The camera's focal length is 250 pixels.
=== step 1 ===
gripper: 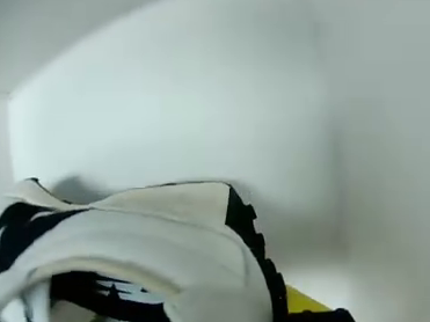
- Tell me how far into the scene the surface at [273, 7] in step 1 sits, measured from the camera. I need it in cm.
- 14.8 cm
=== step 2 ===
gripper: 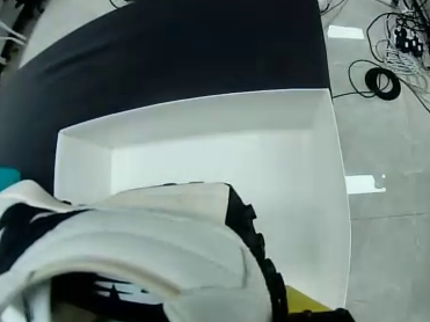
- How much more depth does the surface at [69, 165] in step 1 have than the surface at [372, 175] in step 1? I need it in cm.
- 6.9 cm
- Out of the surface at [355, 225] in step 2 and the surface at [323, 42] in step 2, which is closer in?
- the surface at [323, 42] in step 2
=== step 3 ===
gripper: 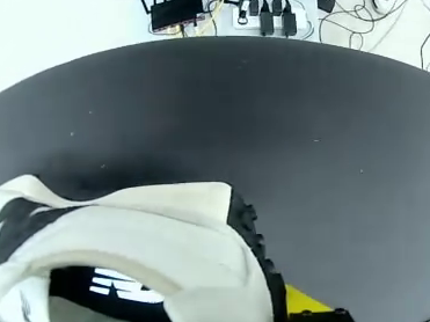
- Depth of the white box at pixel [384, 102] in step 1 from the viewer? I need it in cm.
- 13.1 cm
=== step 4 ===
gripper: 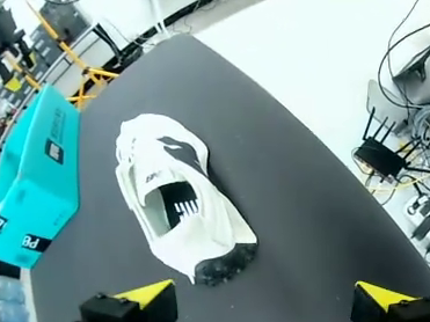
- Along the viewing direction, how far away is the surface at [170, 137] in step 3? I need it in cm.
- 22.4 cm
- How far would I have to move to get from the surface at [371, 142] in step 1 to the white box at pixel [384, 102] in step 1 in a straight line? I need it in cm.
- 3.0 cm
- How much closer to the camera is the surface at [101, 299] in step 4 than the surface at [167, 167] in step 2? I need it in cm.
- 34.7 cm
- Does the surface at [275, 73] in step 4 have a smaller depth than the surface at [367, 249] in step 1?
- no
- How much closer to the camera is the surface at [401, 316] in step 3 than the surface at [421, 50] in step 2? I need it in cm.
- 72.0 cm
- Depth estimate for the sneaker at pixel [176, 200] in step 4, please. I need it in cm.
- 29.7 cm
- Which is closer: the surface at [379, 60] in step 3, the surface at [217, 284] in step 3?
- the surface at [217, 284] in step 3
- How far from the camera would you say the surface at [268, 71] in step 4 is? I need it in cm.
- 157.6 cm
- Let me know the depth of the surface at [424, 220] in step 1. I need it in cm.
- 12.4 cm
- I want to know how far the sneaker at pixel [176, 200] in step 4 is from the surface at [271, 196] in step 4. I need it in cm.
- 11.6 cm
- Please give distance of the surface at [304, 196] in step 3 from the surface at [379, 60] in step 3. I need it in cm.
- 17.1 cm
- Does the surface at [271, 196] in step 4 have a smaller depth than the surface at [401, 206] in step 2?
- yes
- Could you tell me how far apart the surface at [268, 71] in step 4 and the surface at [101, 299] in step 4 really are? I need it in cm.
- 169.3 cm
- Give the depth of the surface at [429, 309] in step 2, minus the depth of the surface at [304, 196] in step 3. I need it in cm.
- 55.4 cm
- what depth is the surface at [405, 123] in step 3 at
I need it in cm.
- 20.6 cm
